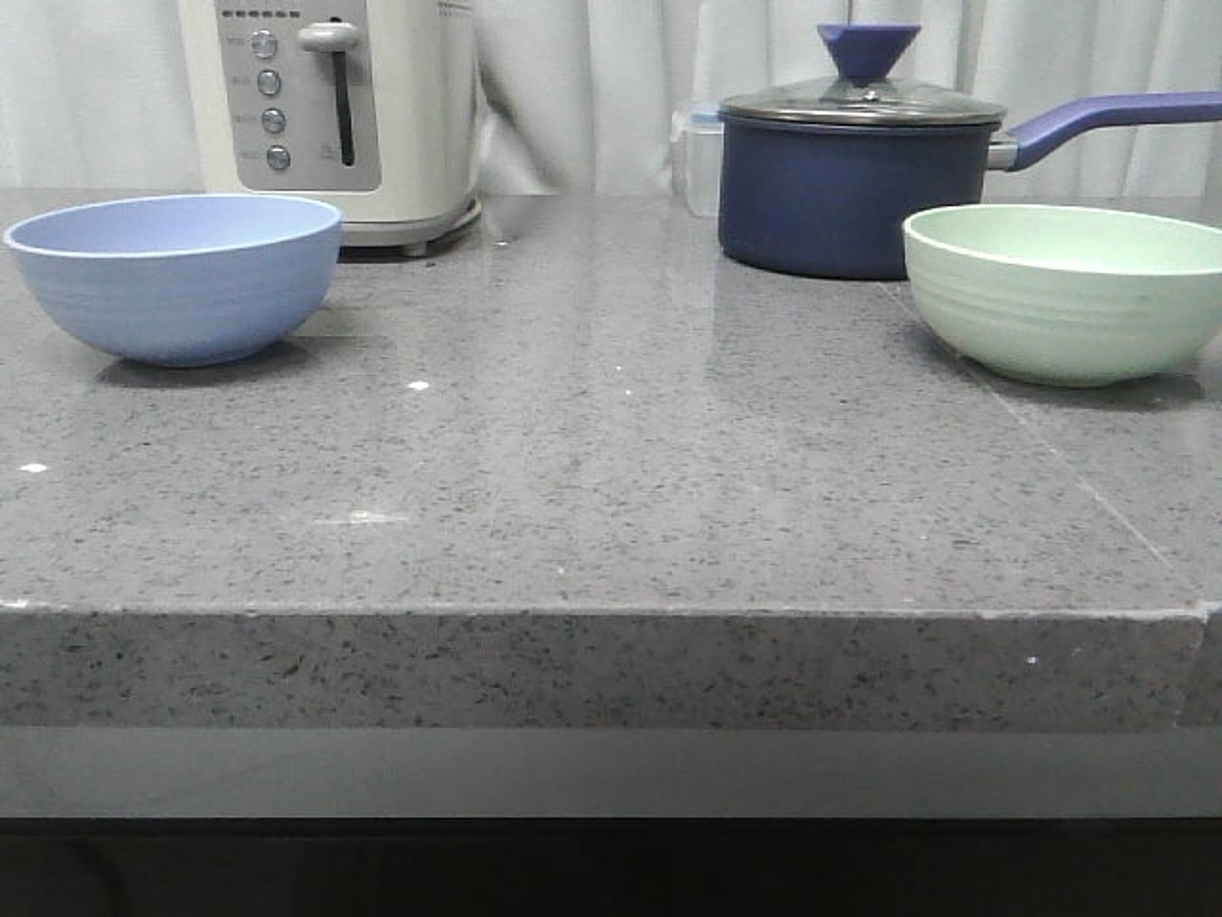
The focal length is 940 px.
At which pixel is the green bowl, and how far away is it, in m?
(1068, 297), 0.341 m
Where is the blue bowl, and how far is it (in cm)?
(149, 279), 35.6 cm
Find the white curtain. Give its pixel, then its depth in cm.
(573, 96), 83.8 cm
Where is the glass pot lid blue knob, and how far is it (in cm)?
(867, 54), 55.3 cm
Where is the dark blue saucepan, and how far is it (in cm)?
(827, 180), 52.5 cm
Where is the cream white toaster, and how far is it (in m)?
(365, 109), 0.544 m
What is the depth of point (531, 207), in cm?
88.3
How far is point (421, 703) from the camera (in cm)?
25.5
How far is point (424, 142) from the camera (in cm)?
57.1
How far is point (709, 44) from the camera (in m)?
0.78
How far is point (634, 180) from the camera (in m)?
0.82
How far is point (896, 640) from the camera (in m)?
0.25
